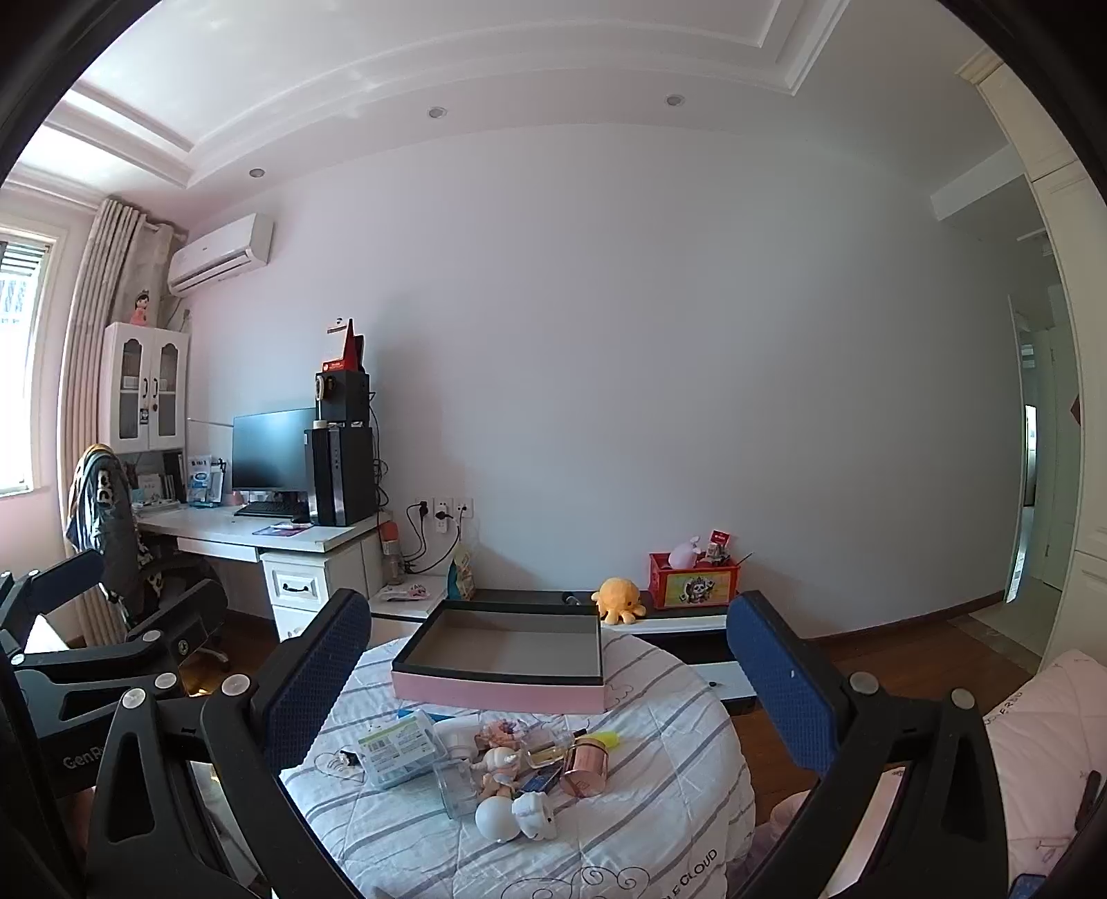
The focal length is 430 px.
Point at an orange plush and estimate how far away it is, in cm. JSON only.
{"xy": [618, 599], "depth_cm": 144.1}
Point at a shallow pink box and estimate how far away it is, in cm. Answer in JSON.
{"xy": [499, 692], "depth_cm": 49.3}
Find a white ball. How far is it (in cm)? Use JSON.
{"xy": [497, 818], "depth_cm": 27.9}
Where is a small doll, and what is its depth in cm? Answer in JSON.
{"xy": [500, 765], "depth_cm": 35.9}
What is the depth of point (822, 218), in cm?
155.2
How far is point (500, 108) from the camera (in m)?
1.445
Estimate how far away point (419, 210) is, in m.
1.694
